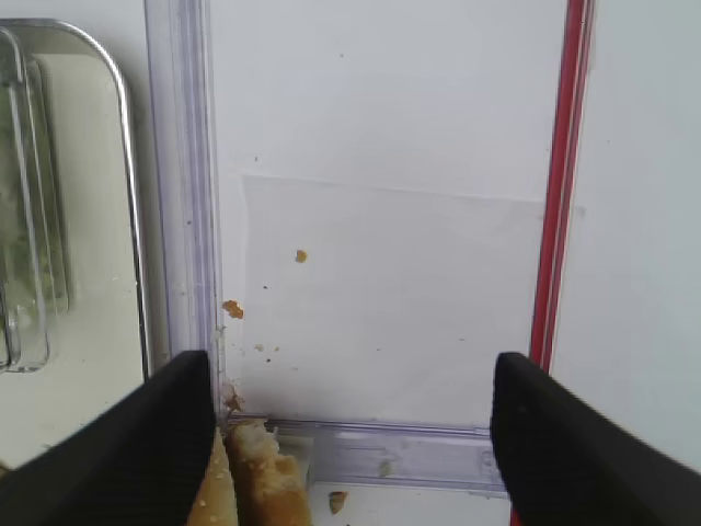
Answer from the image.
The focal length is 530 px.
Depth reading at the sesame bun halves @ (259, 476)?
8.3 inches.
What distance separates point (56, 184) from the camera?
9.8 inches.
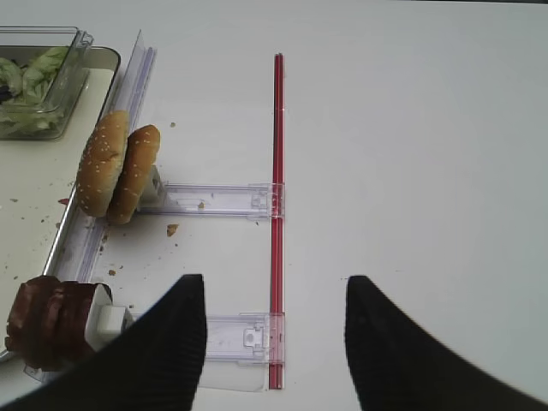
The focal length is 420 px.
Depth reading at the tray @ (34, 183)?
16.3 inches.
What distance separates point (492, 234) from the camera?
15.6 inches.
